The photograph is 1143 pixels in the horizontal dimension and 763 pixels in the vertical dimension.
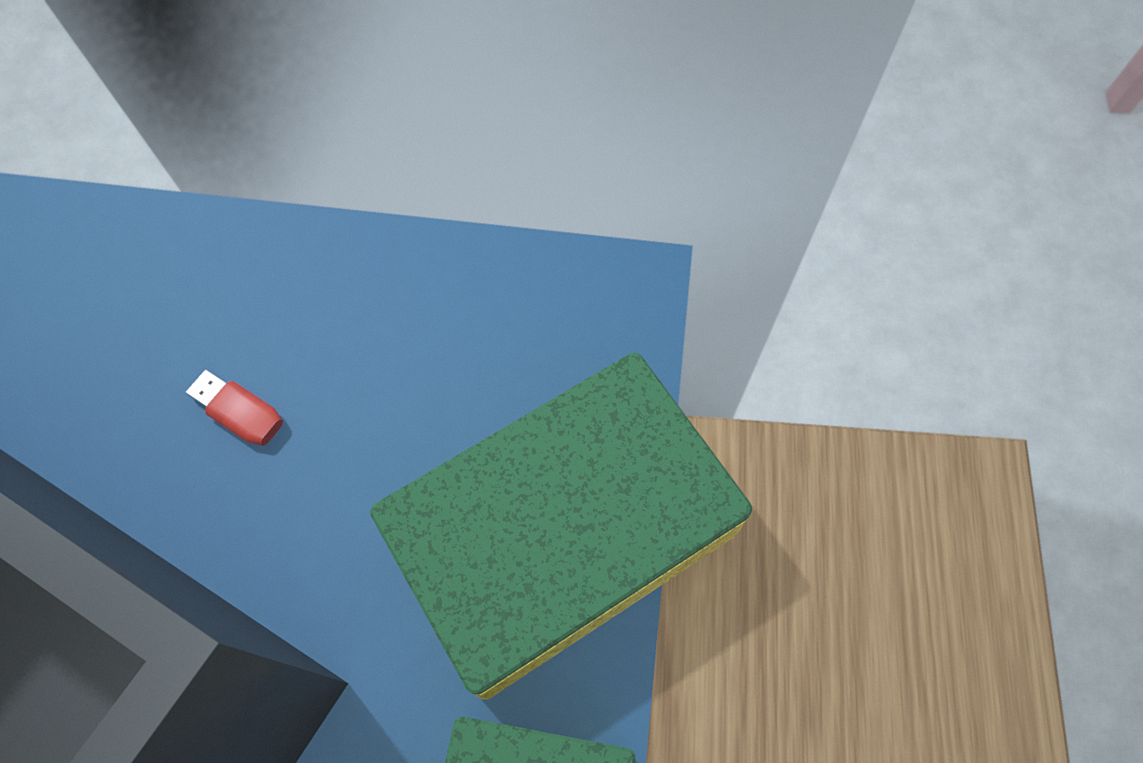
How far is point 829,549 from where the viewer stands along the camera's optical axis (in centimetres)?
32.7

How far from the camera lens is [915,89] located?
5.133ft

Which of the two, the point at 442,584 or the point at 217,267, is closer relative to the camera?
the point at 442,584

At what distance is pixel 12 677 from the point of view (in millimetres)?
310

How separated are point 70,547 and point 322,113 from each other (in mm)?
561

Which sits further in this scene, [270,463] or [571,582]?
[270,463]

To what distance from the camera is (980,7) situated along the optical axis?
5.383 feet

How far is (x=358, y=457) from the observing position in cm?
34.4

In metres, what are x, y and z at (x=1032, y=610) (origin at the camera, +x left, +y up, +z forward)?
(-0.169, -0.084, 0.317)

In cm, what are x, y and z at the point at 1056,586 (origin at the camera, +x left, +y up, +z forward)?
(-67.9, -28.7, 121.1)

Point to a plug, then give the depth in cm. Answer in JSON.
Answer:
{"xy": [236, 408], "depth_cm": 34.4}

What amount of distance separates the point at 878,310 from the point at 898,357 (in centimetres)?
8.6

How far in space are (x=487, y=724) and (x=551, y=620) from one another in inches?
1.48

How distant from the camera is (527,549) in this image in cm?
29.5

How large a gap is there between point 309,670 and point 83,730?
101 mm

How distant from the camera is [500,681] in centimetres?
28.2

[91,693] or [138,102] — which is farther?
[138,102]

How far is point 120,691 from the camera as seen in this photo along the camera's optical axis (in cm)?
30.7
